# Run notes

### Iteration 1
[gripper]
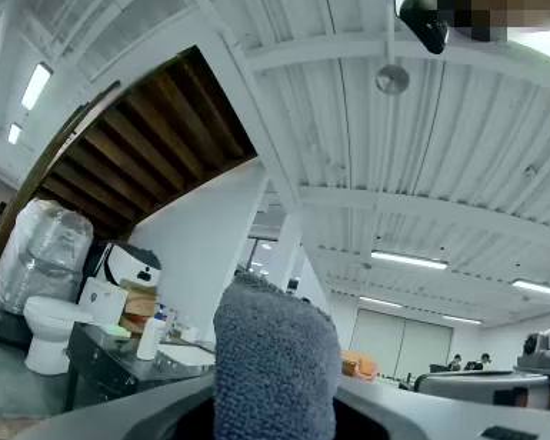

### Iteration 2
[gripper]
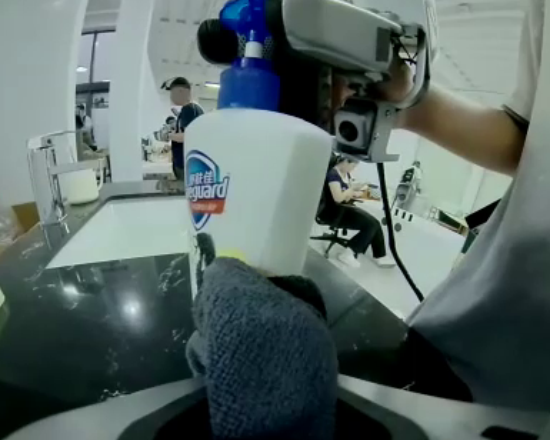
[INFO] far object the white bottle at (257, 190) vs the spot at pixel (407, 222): spot at pixel (407, 222)
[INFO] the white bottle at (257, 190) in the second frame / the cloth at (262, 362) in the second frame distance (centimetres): 7
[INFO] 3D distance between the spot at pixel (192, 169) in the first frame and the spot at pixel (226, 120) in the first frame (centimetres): 63
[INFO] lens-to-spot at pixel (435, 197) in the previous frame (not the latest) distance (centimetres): 217
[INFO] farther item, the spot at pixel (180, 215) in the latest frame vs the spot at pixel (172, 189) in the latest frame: spot at pixel (172, 189) in the latest frame
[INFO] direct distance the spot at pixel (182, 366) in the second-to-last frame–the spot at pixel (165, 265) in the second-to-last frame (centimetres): 167
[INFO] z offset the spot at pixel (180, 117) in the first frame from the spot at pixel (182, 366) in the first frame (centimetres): 120
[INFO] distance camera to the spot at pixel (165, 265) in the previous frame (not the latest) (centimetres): 208
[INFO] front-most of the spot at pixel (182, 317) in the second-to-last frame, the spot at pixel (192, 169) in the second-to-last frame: spot at pixel (182, 317) in the second-to-last frame
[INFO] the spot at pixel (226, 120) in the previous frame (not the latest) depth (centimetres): 203
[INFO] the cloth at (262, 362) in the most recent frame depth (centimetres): 6
